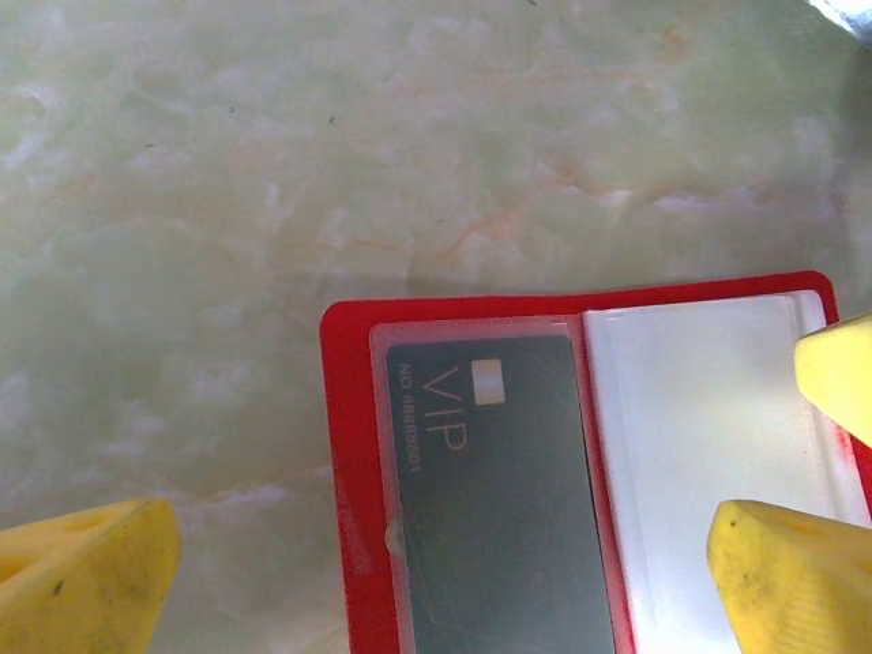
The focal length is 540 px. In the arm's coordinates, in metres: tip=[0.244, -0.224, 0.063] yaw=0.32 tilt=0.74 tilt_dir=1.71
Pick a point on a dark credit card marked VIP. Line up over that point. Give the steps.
Dark credit card marked VIP: pixel (500, 544)
Where the gripper would land: (421, 482)
Error right in the image ≈ 0.020 m
Error up in the image ≈ -0.015 m
Image right, in the arm's axes = (cos(yaw), sin(yaw)) = (cos(0.32), sin(0.32)) = (0.949, 0.315)
Image up, in the arm's axes = (-sin(yaw), cos(yaw)) = (-0.315, 0.949)
Move = error right × image right + error up × image up = 0.020 × (0.949, 0.315) + (-0.015) × (-0.315, 0.949) = (0.024, -0.008) m
New position = tip + move = (0.244, -0.224) + (0.024, -0.008) = (0.268, -0.232) m
Length of the move = √(0.024² + (-0.008)²) = 0.025 m
Lined up before the move (within 0.02 m)? 0.025 ≥ 0.02, so no
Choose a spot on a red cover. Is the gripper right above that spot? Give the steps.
Red cover: pixel (349, 320)
Where the gripper would land: (421, 482)
Error right in the image ≈ -0.017 m
Error up in the image ≈ 0.036 m
Image right, in the arm's axes = (cos(yaw), sin(yaw)) = (cos(0.32), sin(0.32)) = (0.949, 0.315)
Image up, in the arm's axes = (-sin(yaw), cos(yaw)) = (-0.315, 0.949)
Move = error right × image right + error up × image up = -0.017 × (0.949, 0.315) + 0.036 × (-0.315, 0.949) = (-0.027, 0.029) m
New position = tip + move = (0.244, -0.224) + (-0.027, 0.029) = (0.217, -0.195) m
Length of the move = √((-0.027)² + 0.029²) = 0.040 m
Lined up (within 0.02 m)? 0.040 ≥ 0.02, so no
